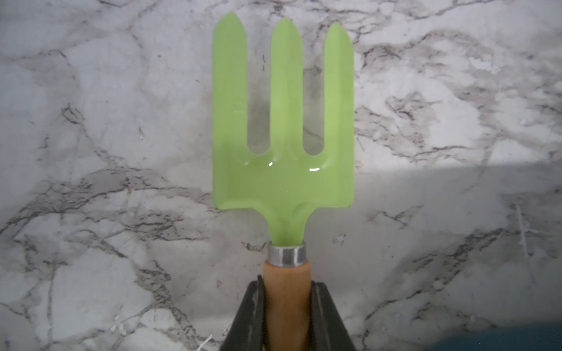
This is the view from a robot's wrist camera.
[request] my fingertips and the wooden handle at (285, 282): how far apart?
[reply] 0.023 m.
